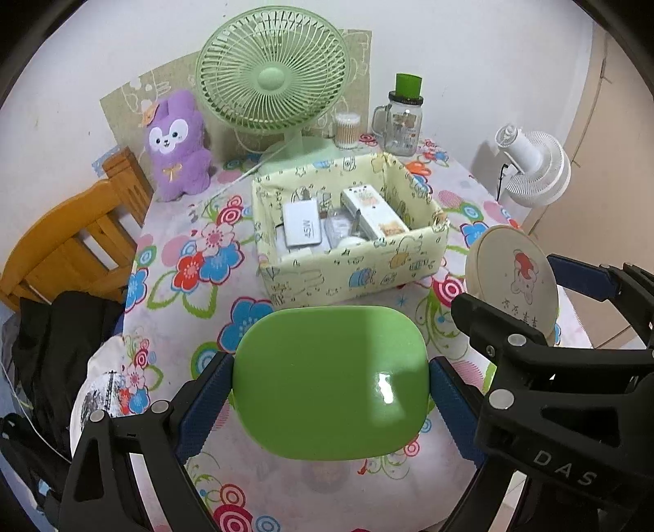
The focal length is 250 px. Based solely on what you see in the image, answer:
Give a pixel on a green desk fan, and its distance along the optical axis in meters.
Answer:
[272,78], 0.235 meters

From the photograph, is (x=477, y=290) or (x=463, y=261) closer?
(x=477, y=290)

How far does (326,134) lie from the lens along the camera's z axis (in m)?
0.536

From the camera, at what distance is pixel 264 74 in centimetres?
22.8

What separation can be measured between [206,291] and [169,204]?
0.275 metres

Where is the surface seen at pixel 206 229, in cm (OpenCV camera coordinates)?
(-21.1, -9.6, 38.5)

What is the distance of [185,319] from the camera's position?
297 millimetres

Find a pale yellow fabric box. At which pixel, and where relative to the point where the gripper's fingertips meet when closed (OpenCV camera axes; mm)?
(348,282), offset (19, -38, 133)

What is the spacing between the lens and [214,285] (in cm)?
32.4

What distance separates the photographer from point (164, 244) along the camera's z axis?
37.2cm

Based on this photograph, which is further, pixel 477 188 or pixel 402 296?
pixel 477 188

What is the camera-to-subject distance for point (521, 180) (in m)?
0.578

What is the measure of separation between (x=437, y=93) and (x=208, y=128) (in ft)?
1.949

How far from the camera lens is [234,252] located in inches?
13.89

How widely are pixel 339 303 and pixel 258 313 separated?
10.0 centimetres

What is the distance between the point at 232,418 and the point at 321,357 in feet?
0.650

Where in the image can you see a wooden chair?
(78, 242)

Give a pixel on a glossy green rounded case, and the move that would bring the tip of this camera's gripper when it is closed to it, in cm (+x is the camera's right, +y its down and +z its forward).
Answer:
(331, 381), offset (0.1, 0.6, -2.8)

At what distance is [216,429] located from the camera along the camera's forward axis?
0.224m

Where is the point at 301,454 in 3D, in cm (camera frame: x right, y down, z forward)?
(-1.3, 7.6, 9.5)

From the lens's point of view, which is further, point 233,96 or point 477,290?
point 233,96
